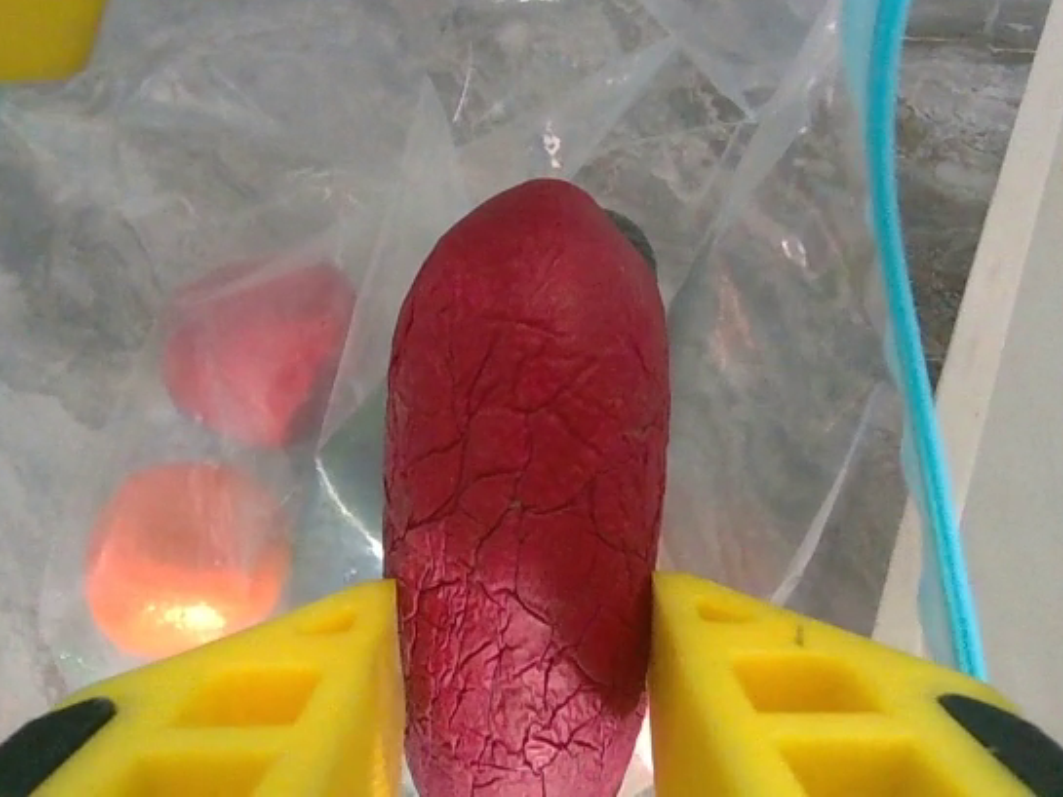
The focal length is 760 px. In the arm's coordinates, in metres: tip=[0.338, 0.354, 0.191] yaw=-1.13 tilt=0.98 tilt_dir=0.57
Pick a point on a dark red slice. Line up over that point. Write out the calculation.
Dark red slice: at (525, 466)
Where the gripper would land: (526, 618)
Gap right in the picture ≈ 0.004 m
Gap up in the picture ≈ 0.013 m
Picture right, in the arm's axes = (cos(yaw), sin(yaw)) = (cos(-1.13), sin(-1.13)) = (0.427, -0.904)
Picture up, in the arm's axes = (-sin(yaw), cos(yaw)) = (0.904, 0.427)
Move = gap right * picture right + gap up * picture up = 0.004 * (0.427, -0.904) + 0.013 * (0.904, 0.427) = (0.013, 0.002) m
New position = tip + move = (0.338, 0.354) + (0.013, 0.002) = (0.351, 0.356) m
Distance to move = sqrt(0.013^2 + 0.002^2) = 0.013 m
Lined up already (within 0.02 m)? 0.013 < 0.02, so yes
